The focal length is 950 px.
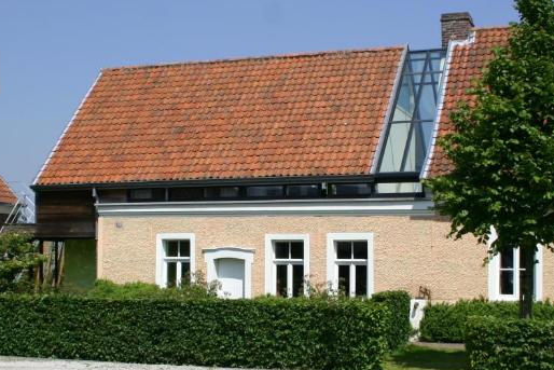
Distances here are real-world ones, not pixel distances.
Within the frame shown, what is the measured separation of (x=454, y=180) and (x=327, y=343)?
3.58 meters

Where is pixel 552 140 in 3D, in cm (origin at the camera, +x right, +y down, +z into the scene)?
(454, -73, 1573)

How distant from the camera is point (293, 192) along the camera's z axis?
2433cm

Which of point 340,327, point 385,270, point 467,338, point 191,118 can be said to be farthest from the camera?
point 191,118

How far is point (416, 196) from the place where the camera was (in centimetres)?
2286

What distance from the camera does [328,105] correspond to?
2622cm

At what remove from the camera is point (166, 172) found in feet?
84.4

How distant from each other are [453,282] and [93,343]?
8.75 m

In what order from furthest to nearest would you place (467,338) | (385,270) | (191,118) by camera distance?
(191,118), (385,270), (467,338)

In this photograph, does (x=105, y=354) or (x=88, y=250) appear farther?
(x=88, y=250)

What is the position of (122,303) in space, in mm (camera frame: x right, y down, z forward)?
(-2865, 2198, 17656)

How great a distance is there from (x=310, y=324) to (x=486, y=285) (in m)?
7.16

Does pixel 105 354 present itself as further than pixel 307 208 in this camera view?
No

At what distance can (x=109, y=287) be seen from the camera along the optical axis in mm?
24575

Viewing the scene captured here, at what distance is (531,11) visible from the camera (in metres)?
16.6

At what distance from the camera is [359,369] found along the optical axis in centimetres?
1572

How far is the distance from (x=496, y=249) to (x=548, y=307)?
437cm

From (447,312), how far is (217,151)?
7.91 meters

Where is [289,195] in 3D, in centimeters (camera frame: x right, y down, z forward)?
(32, 28, 2432)

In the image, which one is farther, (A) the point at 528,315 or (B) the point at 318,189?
(B) the point at 318,189

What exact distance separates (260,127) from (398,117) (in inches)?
149

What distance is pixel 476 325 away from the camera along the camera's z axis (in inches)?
510

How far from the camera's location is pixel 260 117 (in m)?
26.7
